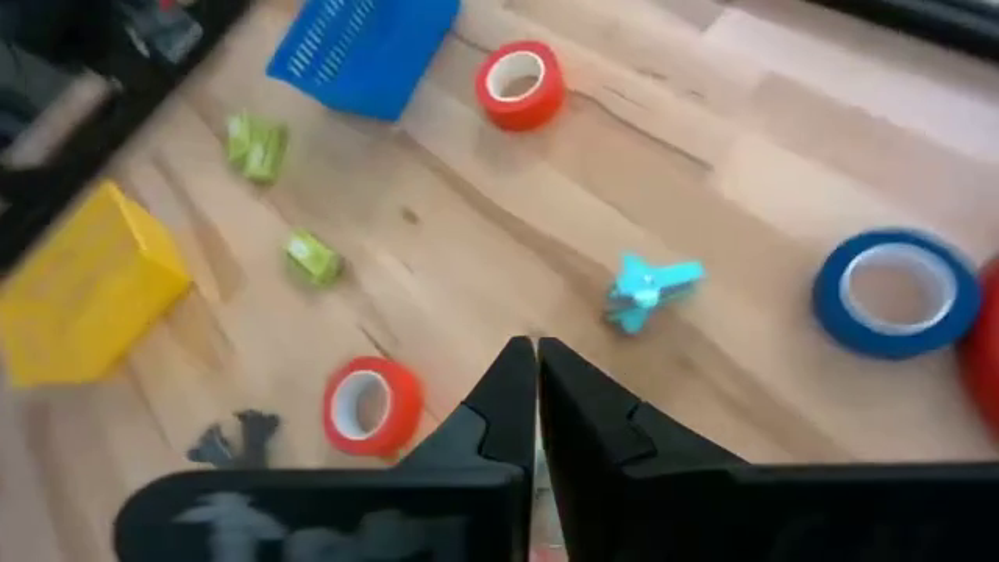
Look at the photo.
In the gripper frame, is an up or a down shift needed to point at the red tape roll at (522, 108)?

up

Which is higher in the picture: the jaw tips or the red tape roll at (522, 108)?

the red tape roll at (522, 108)

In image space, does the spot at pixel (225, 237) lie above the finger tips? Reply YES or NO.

YES

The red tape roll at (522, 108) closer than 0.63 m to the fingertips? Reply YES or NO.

YES

